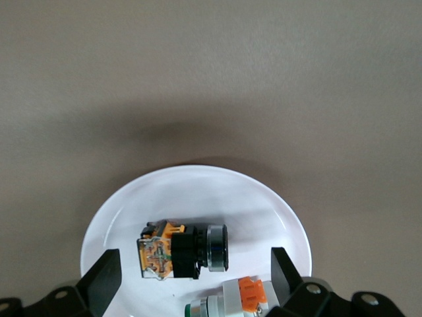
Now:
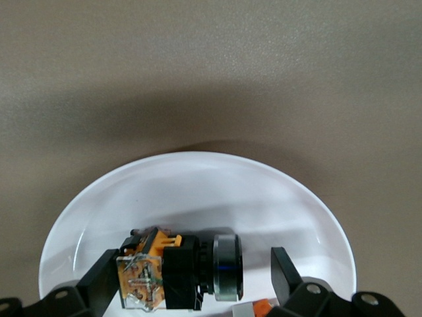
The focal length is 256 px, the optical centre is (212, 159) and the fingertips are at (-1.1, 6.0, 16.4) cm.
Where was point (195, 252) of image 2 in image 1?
[194, 237]
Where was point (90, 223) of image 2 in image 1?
[117, 217]
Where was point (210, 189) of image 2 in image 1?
[205, 192]
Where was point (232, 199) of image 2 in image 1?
[221, 199]
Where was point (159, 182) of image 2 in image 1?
[168, 187]
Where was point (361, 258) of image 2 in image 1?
[316, 242]
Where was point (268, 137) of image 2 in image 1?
[246, 153]
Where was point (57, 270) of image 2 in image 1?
[93, 248]
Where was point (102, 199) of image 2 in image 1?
[127, 199]
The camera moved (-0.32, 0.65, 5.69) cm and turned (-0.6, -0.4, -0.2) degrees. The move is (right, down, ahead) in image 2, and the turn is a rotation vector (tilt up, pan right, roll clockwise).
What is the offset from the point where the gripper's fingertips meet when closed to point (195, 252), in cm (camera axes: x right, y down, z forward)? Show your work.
Match in image 1: (194, 237)
Lens distortion: small
Without the rotation = (194, 237) rotated by (0.6, 0.4, 0.2) degrees = (196, 234)
Shift in y = 234 − 252 = -18 px
Pixels from centre = 234 − 159 = 75 px
Depth = (focal length × move down − pixels from centre × move ahead) / shift = (256 × 0.65 − 75 × 5.69) / (-18) = (166.4 − 426.75) / (-18) = -260.35 / (-18) = 14.5 cm
Right of the camera = (x − centre x) × depth / focal length = (195 − 212) × 14.5 / 256 = -1.0 cm
Down from the camera = (y − centre y) × depth / focal length = (252 − 159) × 14.5 / 256 = 5.3 cm
From the fingertips = (right, down, depth) − fingertips = (-1.0, 5.3, 14.5) − (-1.1, 6.0, 16.4) = (0.1, -0.7, -1.9) cm
Between the fingers? yes
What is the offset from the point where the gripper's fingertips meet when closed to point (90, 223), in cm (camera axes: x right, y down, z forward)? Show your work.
Match in image 1: (117, 217)
Lens distortion: small
Without the rotation = (117, 217) rotated by (0.6, 0.4, 0.2) degrees = (119, 214)
Shift in x = 119 − 90 = 29 px
Pixels from centre = 119 − 212 = -93 px
Depth = (focal length × move right − pixels from centre × move ahead) / shift = (256 × (-0.32) − (-93) × 5.69) / 29 = (-81.92 − (-529.17)) / 29 = 447.25 / 29 = 15.4 cm
Right of the camera = (x − centre x) × depth / focal length = (90 − 212) × 15.4 / 256 = -7.3 cm
Down from the camera = (y − centre y) × depth / focal length = (223 − 159) × 15.4 / 256 = 3.9 cm
From the fingertips = (right, down, depth) − fingertips = (-7.3, 3.9, 15.4) − (-1.1, 6.0, 16.4) = (-6.2, -2.1, -1.0) cm
Between the fingers? no
